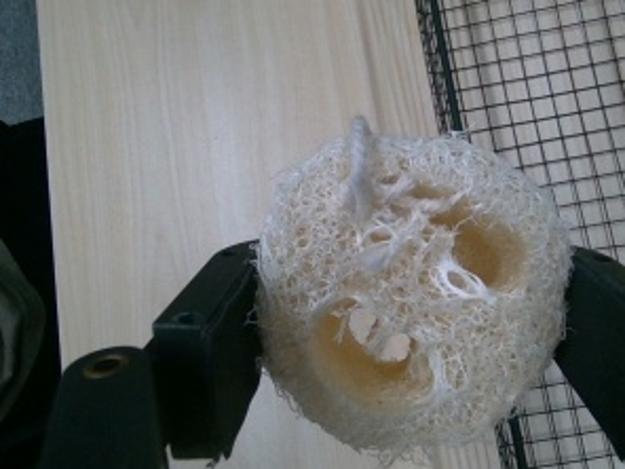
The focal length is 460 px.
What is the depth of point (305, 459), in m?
0.253
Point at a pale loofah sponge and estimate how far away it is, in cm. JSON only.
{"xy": [414, 260], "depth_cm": 7.1}
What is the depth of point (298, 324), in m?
0.073
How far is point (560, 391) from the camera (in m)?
0.242
